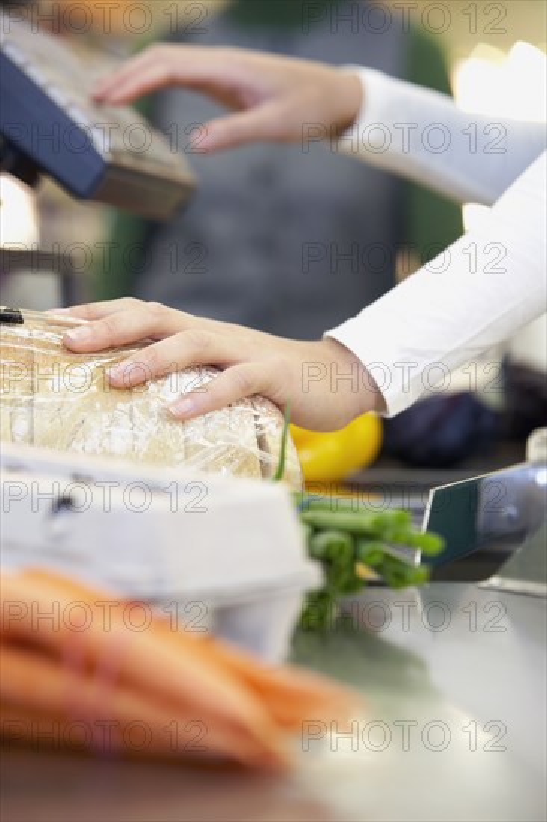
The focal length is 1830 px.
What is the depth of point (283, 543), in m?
0.618
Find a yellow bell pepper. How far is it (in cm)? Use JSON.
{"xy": [338, 449], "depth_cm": 121.2}
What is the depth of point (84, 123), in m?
1.046
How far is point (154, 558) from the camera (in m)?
0.605
